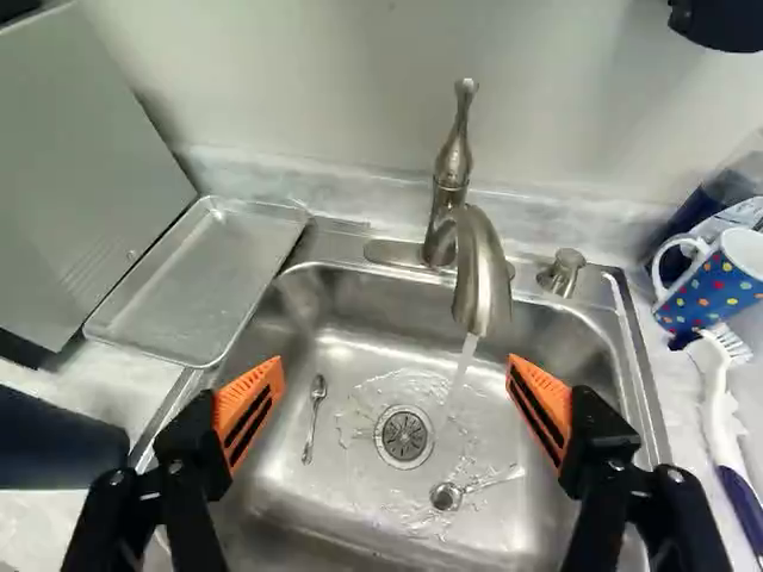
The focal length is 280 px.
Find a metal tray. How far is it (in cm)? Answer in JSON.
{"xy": [196, 281], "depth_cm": 47.0}
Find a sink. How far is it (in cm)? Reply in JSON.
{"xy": [312, 508], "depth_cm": 47.6}
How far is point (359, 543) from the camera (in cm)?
44.1
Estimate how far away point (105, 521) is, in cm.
8.5
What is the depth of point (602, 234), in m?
0.463
